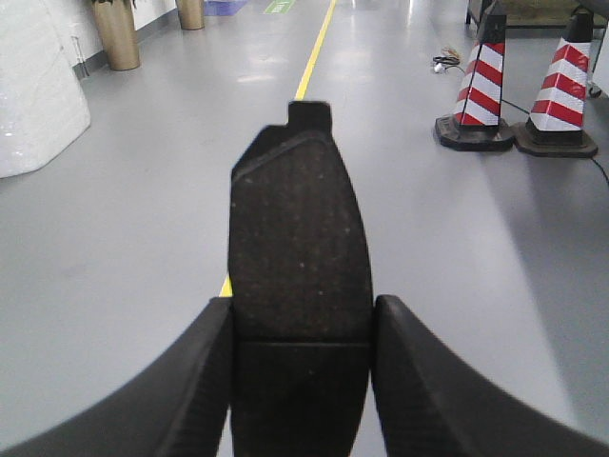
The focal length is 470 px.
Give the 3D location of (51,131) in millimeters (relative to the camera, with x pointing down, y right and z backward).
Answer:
(-429, -1313, -2468)

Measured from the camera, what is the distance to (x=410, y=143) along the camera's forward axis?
249.4cm

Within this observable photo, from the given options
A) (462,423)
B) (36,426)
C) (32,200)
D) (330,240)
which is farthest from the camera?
(32,200)

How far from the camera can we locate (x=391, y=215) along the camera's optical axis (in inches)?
76.45

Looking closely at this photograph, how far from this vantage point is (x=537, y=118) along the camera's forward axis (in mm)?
2399

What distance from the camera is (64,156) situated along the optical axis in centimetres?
251.1

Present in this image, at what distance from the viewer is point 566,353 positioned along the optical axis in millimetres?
1345

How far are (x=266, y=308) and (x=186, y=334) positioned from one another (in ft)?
0.187

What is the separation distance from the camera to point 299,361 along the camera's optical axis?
0.495 ft

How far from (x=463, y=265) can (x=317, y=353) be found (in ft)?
5.337

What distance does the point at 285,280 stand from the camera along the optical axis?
0.150 meters

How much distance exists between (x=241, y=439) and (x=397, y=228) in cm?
176.4

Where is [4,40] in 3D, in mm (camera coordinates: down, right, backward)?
(-766, -1319, -2080)

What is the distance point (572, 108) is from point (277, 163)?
8.412ft

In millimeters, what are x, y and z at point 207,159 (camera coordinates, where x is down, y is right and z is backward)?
(-280, -493, -2406)

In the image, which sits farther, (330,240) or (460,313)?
(460,313)

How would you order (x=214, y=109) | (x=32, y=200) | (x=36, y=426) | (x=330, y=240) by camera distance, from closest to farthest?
(x=330, y=240), (x=36, y=426), (x=32, y=200), (x=214, y=109)

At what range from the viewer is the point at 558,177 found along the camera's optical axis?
2.153 m

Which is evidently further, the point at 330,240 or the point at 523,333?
the point at 523,333

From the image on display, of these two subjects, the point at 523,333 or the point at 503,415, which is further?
the point at 523,333

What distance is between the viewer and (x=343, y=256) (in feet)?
0.491

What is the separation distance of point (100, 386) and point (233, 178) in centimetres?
135.9

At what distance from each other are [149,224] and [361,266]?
1.908 metres
